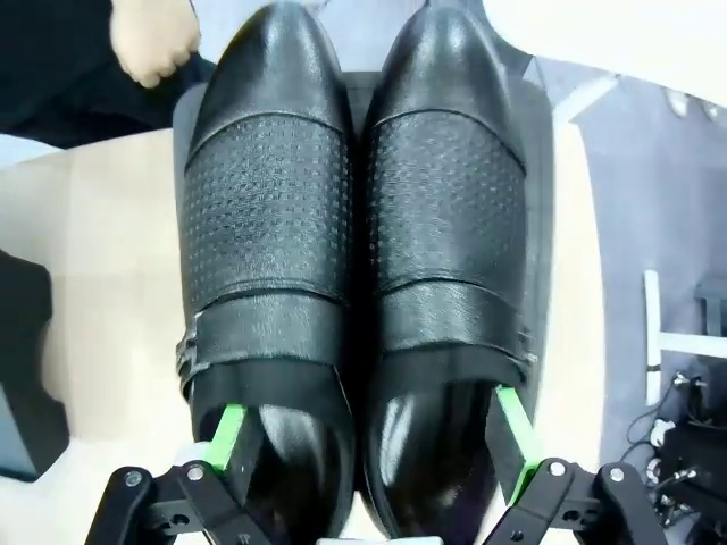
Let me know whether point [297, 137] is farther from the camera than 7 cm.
Yes
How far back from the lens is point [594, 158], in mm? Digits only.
1201
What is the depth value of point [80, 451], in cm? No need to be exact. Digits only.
29
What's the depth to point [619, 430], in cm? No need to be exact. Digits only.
117
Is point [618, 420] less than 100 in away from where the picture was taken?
Yes
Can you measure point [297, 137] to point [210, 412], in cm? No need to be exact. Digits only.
10
